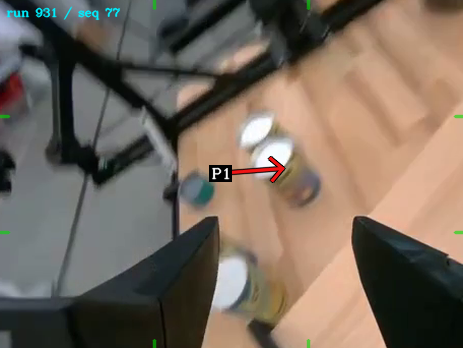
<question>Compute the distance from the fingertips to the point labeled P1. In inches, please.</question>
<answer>12.9 inches</answer>
